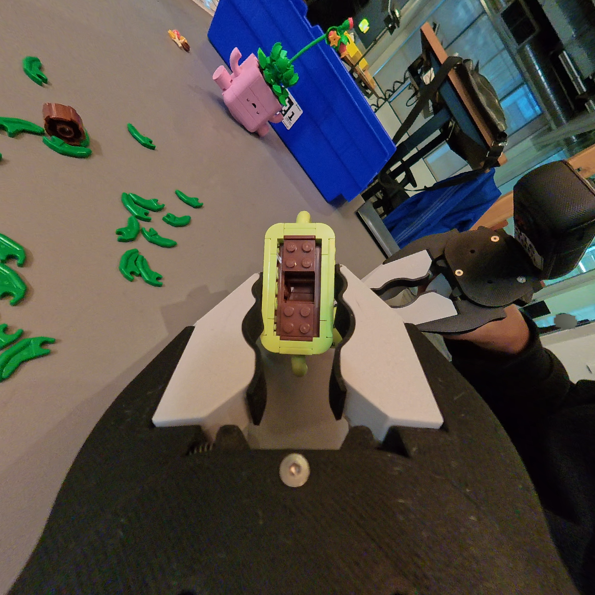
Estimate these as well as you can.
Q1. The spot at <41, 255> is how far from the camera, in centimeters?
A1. Roughly 10.9 cm.

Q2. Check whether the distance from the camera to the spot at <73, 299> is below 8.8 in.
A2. Yes

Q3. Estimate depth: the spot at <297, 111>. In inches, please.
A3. Maybe 13.1 in.

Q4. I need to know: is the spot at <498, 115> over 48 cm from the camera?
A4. Yes

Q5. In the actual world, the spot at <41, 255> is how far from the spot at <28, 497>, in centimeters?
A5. My estimate is 8.9 cm.

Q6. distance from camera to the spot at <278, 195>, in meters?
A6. The camera is 0.285 m from the spot at <278, 195>.

